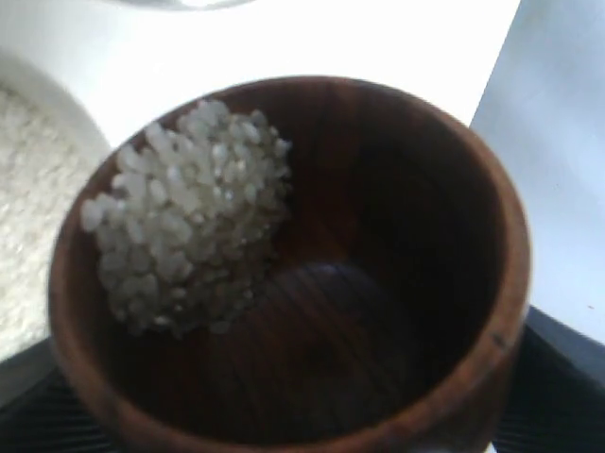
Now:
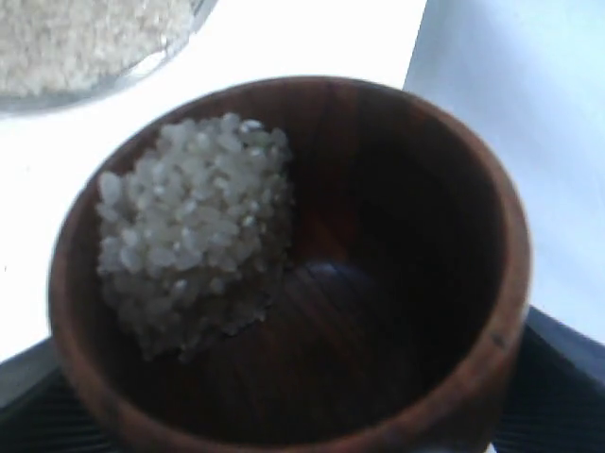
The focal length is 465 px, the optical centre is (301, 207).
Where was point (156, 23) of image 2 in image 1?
out of view
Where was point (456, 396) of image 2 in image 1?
on the gripper
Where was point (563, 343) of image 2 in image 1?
on the gripper
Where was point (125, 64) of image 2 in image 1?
out of view
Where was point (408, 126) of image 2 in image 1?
on the gripper
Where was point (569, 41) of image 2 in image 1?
out of view
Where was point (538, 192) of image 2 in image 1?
out of view
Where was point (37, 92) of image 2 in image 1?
out of view
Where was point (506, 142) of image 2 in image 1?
[601, 123]
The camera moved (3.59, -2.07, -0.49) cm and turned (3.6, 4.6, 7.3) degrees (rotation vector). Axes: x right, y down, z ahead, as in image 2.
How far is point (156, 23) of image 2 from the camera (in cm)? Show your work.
Match in image 1: out of view, so can't triangulate
Depth ≈ 19.9 cm
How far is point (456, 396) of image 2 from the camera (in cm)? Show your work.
Match in image 1: it moves with the camera, so can't triangulate
Depth ≈ 6.0 cm
